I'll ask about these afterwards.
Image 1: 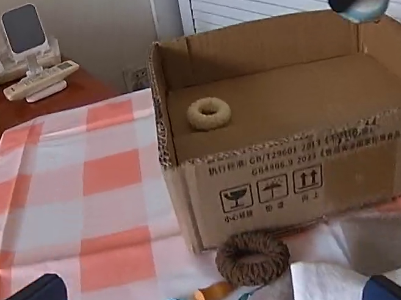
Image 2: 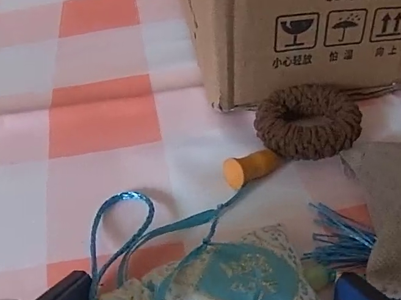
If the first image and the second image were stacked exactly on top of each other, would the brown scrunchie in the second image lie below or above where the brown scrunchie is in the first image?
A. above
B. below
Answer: A.
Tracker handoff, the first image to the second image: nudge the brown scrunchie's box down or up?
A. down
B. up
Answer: B.
